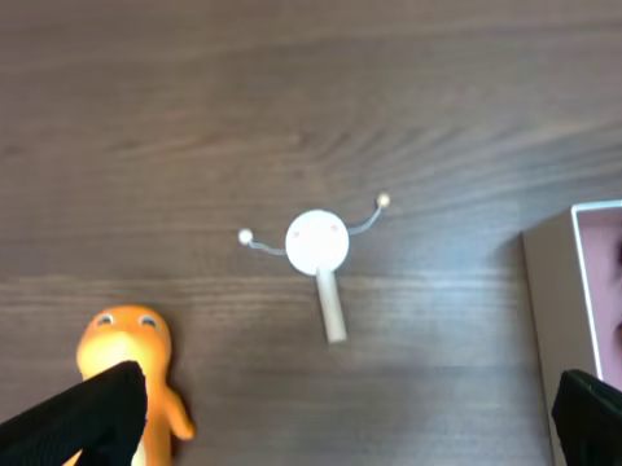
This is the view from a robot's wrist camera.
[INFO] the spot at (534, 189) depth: 32 centimetres.
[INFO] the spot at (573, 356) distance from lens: 24 centimetres.
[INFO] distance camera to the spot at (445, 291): 32 centimetres.
